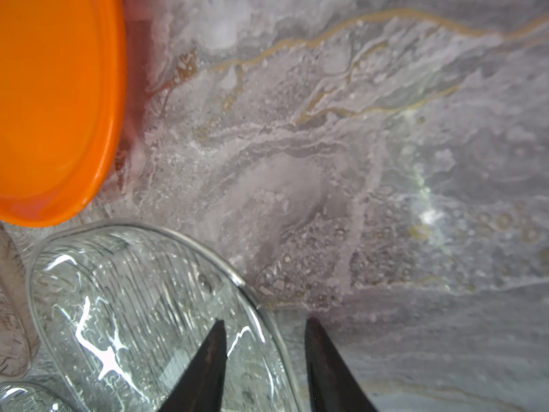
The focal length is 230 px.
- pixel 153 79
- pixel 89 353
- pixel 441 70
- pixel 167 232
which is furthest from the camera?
pixel 89 353

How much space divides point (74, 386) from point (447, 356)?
22.8 centimetres

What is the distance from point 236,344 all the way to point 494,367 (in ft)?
0.324

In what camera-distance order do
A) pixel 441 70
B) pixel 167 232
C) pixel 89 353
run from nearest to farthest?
1. pixel 441 70
2. pixel 167 232
3. pixel 89 353

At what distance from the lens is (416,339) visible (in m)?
0.088

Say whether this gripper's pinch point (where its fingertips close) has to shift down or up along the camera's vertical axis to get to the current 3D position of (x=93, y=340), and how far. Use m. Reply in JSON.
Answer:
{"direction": "down", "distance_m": 0.031}

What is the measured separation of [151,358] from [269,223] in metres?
0.111

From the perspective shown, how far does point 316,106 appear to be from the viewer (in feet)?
0.239

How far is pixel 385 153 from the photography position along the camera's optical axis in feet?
0.236

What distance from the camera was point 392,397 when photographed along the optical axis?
0.098 m

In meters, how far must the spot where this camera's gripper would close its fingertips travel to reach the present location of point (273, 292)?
0.016

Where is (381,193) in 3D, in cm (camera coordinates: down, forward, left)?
(-0.4, 7.6, -3.4)

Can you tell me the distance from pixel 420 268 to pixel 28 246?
0.210 metres

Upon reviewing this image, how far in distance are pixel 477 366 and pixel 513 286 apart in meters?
0.031

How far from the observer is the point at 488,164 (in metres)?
0.067

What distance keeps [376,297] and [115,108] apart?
111mm

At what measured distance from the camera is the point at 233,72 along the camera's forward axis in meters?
0.076

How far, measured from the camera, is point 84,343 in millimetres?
146

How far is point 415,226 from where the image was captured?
7.6 centimetres

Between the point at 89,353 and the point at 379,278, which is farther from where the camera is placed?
the point at 89,353

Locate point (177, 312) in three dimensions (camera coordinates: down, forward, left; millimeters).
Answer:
(50, 115, 49)

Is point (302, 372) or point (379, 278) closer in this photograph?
point (379, 278)

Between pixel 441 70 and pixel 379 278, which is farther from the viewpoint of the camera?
pixel 379 278

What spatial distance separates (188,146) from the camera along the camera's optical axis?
0.088 metres

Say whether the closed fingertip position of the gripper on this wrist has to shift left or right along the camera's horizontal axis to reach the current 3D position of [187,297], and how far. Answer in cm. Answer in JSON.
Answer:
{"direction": "left", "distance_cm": 3.8}

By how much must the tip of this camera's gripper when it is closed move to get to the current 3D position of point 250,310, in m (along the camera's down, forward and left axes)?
(-0.006, 0.008, 0.007)

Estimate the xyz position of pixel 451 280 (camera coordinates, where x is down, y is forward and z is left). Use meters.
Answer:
(0.022, 0.078, -0.057)
